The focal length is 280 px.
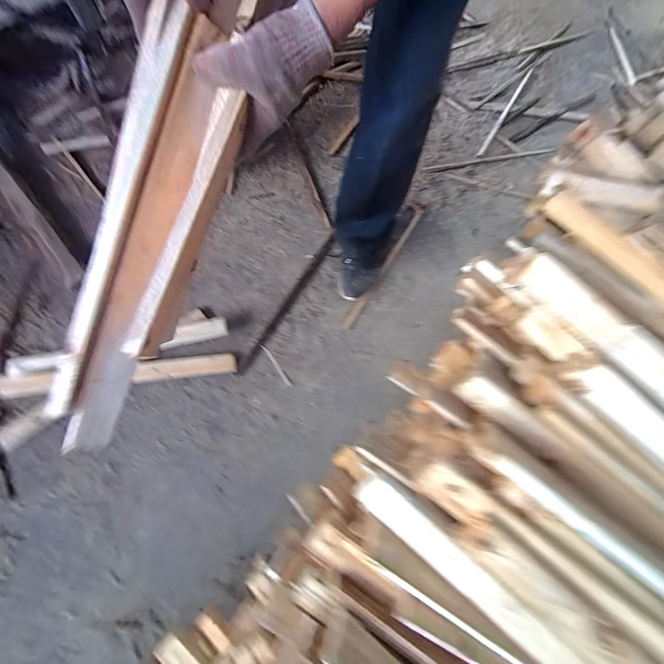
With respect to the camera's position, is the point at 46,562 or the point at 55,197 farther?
the point at 55,197

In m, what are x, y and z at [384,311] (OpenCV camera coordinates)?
(0.150, -0.058, 0.806)

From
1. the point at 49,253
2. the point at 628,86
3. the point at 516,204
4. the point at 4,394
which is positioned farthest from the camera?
the point at 628,86

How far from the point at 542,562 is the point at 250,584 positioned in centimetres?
37.8

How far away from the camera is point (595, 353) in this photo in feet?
1.28

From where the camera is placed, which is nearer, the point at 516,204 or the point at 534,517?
the point at 534,517

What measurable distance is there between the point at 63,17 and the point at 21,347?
105.2 centimetres

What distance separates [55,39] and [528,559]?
5.363ft

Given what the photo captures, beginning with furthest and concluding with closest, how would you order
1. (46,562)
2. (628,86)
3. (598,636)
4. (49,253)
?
(628,86)
(49,253)
(46,562)
(598,636)

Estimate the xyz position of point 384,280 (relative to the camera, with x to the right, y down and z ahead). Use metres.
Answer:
(0.153, -0.150, 0.820)

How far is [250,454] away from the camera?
662mm

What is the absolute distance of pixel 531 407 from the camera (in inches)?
14.46

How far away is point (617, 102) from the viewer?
1.05 metres

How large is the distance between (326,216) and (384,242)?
8.39 inches

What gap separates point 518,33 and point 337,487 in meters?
1.71

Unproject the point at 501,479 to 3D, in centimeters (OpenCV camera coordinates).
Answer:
(18.7, 16.3, 31.2)

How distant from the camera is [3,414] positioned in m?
0.60

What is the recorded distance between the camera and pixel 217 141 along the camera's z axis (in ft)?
0.95

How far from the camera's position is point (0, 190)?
2.310 feet

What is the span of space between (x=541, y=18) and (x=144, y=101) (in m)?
1.72

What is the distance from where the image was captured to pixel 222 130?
11.44 inches

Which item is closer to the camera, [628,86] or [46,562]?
[46,562]

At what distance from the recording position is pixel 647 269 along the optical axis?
521 millimetres
